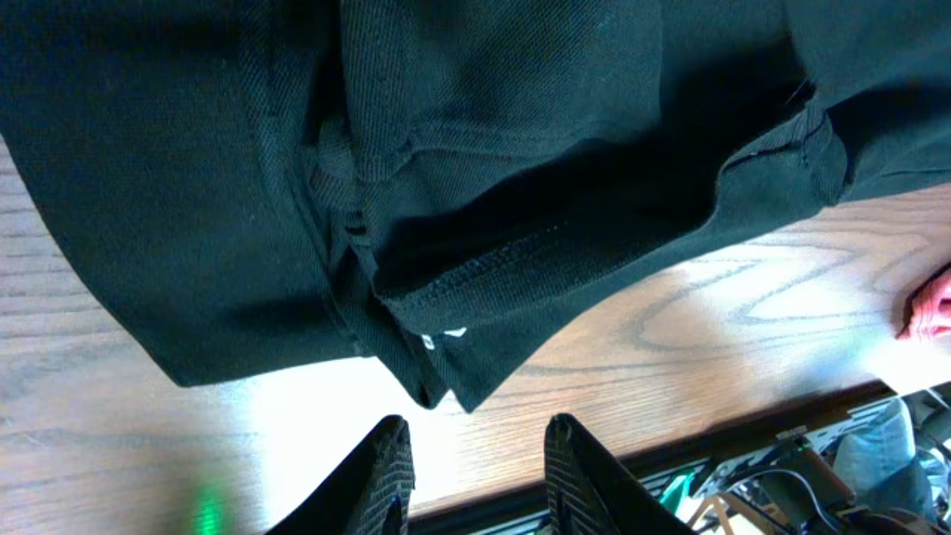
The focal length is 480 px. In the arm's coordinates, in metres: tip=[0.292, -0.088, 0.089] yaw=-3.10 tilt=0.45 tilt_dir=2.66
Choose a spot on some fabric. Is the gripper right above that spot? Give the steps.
Fabric: pixel (358, 177)
Spot straight below the gripper: (384, 235)
Gap right in the picture: about -0.005 m
Gap up in the picture: about 0.020 m
Picture right, in the arm's axes = (cos(yaw), sin(yaw)) = (cos(-3.10), sin(-3.10)) = (-0.999, -0.042)
Picture up, in the arm's axes = (-sin(yaw), cos(yaw)) = (0.042, -0.999)
Move = gap right * picture right + gap up * picture up = -0.005 * (-0.999, -0.042) + 0.020 * (0.042, -0.999) = (0.006, -0.020) m
Goal = tip + move = (0.292, -0.088) + (0.006, -0.020) = (0.298, -0.108) m
Distance to move = sqrt(0.006^2 + (-0.020)^2) = 0.021 m
Lined up (within 0.02 m)? 0.021 >= 0.02, so no
